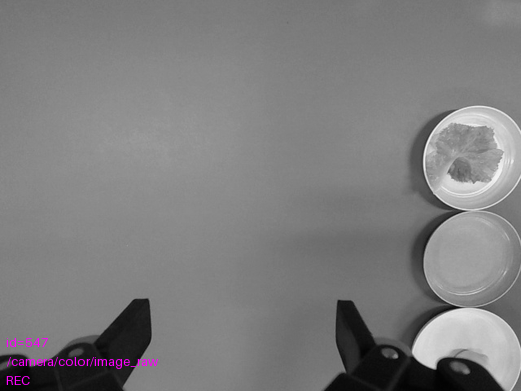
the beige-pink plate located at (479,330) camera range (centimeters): 65.2
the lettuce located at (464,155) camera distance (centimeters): 59.9
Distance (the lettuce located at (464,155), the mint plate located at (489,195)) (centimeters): 9.9
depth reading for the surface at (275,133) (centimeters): 61.0
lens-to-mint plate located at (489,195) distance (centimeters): 61.4
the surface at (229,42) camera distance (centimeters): 59.0
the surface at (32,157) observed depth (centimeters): 61.0
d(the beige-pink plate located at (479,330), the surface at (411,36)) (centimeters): 61.1
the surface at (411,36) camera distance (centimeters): 59.2
